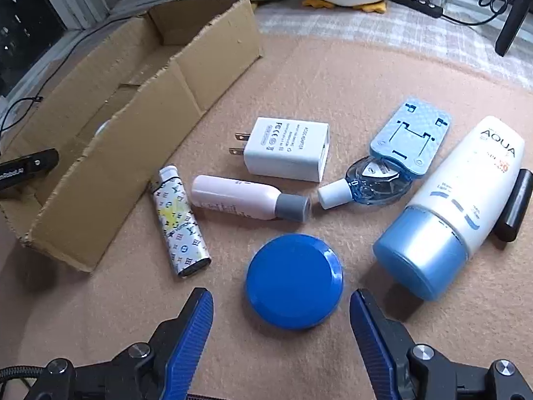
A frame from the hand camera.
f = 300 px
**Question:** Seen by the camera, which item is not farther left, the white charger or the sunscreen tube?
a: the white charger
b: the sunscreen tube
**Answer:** b

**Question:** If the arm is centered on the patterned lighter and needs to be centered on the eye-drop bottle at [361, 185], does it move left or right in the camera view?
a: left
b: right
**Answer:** b

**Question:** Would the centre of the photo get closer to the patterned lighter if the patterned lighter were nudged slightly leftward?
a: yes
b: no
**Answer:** b

